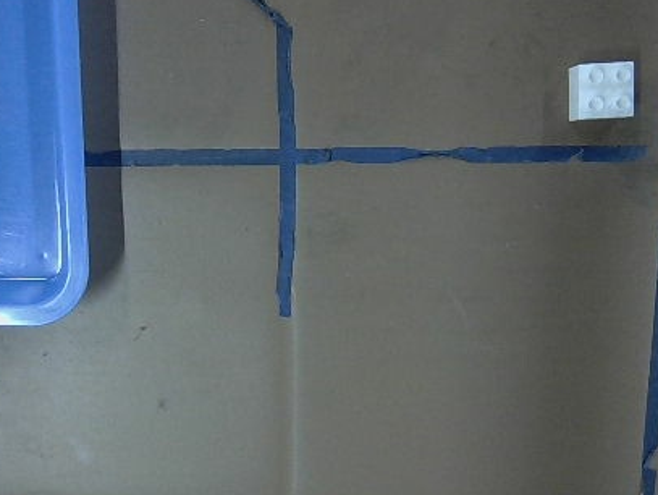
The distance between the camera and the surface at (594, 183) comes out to 47.1cm.
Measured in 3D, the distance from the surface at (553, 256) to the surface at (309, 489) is 22.0cm.
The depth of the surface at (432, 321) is 48.2cm.
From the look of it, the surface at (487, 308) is 48.1cm from the camera.
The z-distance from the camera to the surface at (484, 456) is 49.6cm.
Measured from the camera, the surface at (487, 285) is 47.9cm away.
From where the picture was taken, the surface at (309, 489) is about 49.7cm away.
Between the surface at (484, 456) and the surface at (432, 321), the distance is 9.9cm.
